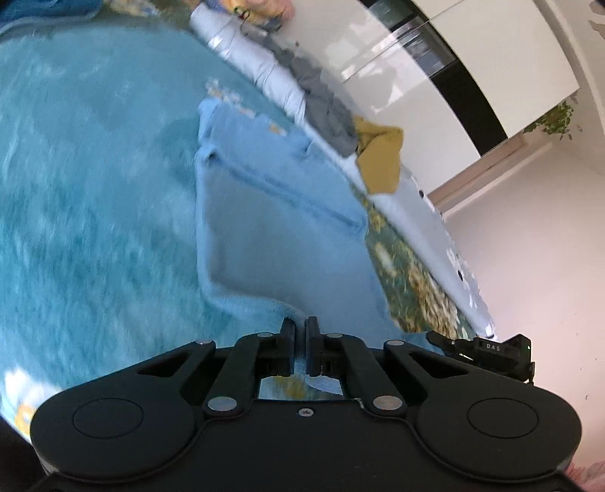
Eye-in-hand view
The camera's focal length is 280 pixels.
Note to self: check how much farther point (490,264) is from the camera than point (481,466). 101.6 inches
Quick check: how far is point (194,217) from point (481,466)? 9.4 inches
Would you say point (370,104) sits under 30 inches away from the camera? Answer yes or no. no
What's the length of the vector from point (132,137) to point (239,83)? 14.4 inches
